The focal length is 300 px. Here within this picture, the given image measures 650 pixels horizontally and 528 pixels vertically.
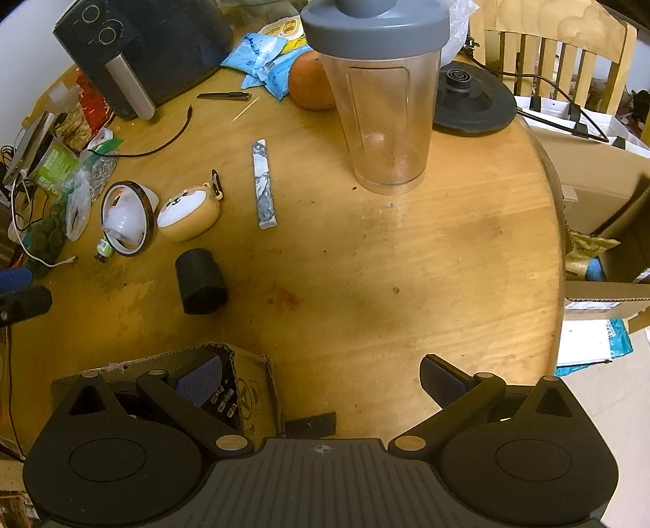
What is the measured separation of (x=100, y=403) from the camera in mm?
65

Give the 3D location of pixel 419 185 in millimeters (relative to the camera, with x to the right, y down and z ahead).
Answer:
(92, -92, 269)

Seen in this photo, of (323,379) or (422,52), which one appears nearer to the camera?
(422,52)

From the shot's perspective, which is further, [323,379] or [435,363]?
[323,379]

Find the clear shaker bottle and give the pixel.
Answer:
(382, 102)

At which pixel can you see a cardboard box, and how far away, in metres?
(244,390), 0.172 metres

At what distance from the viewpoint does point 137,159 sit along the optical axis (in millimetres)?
391

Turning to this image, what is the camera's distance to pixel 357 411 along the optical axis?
21.9cm

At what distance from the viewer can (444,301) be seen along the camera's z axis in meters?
0.231

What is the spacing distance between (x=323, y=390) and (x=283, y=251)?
12.7cm

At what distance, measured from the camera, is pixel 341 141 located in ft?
1.006

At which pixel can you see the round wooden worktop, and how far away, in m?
(406, 264), 0.248 m

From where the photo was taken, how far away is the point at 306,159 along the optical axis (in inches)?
12.10

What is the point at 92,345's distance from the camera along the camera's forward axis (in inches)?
11.64

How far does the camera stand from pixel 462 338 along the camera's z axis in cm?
21.9

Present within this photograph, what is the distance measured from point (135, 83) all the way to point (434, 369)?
1.686 ft

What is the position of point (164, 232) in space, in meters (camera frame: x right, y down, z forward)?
(-0.158, -0.050, 0.274)

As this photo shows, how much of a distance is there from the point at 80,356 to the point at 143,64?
454mm

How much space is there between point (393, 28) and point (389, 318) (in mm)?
202

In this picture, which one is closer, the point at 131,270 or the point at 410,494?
the point at 410,494
